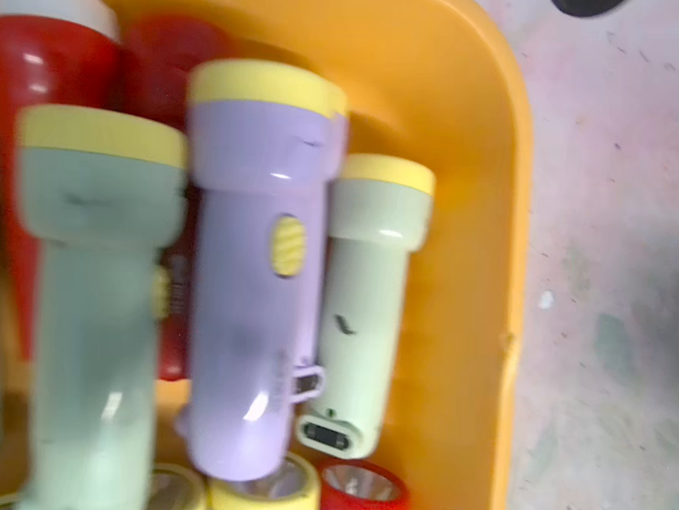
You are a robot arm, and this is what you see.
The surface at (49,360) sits 11.2 cm from the camera.
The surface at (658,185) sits 33.2 cm from the camera.
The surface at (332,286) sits 18.4 cm from the camera.
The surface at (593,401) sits 30.7 cm from the camera.
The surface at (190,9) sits 15.6 cm from the camera.
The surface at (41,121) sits 10.3 cm from the camera.
